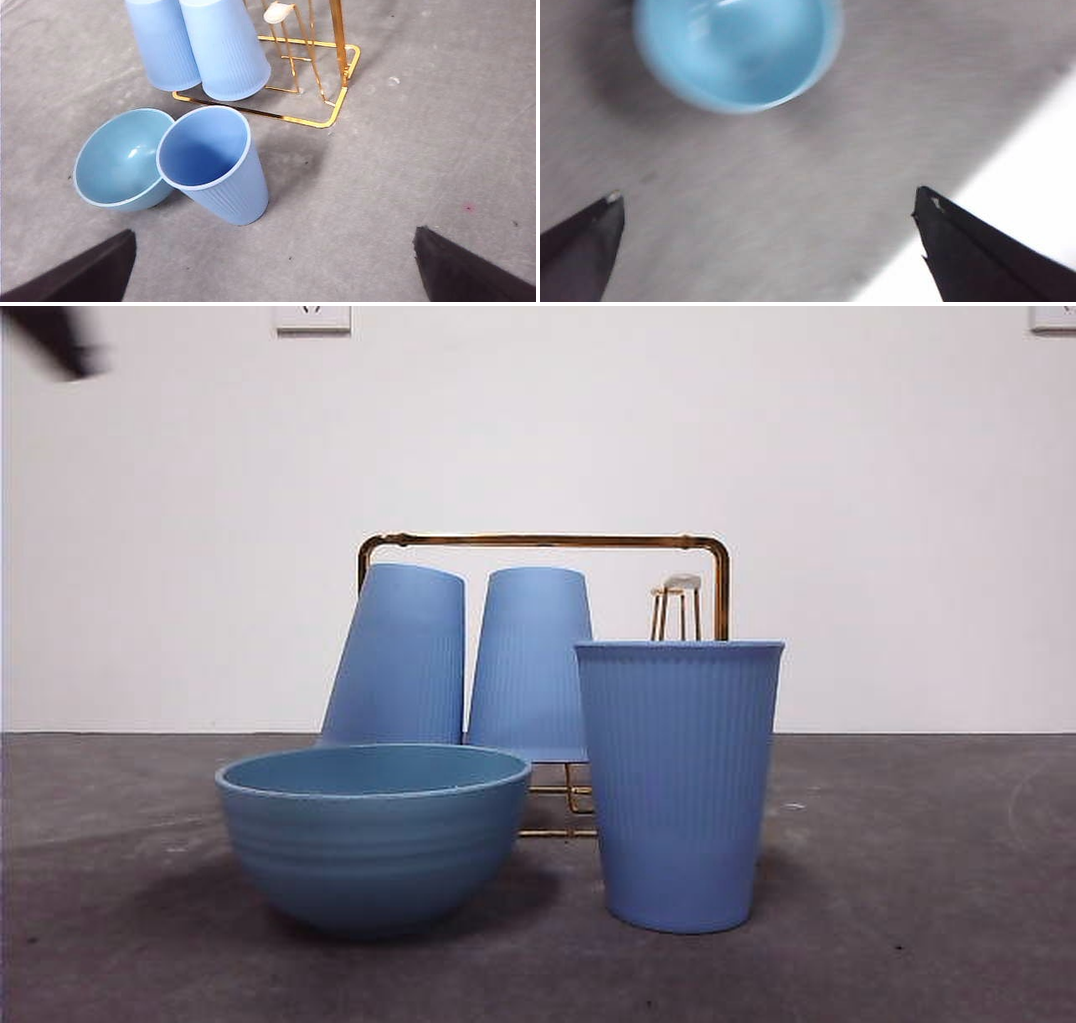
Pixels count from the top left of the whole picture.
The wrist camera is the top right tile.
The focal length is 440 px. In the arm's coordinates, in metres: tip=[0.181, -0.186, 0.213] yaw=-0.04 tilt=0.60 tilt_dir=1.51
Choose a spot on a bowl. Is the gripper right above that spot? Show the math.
Bowl: at (735, 18)
Where the gripper would land: (769, 203)
Error right in the image ~ -0.023 m
Error up in the image ~ 0.129 m
Image right, in the arm's axes = (cos(yaw), sin(yaw)) = (cos(-0.04), sin(-0.04)) = (0.999, -0.040)
Image up, in the arm's axes = (-sin(yaw), cos(yaw)) = (0.040, 0.999)
Move = error right * image right + error up * image up = -0.023 * (0.999, -0.040) + 0.129 * (0.040, 0.999) = (-0.018, 0.130) m
Goal = tip + move = (0.181, -0.186) + (-0.018, 0.130) = (0.163, -0.056) m
Distance to move = sqrt((-0.018)**2 + 0.130**2) = 0.131 m
Lined up (within 0.02 m)? 0.131 >= 0.02, so no
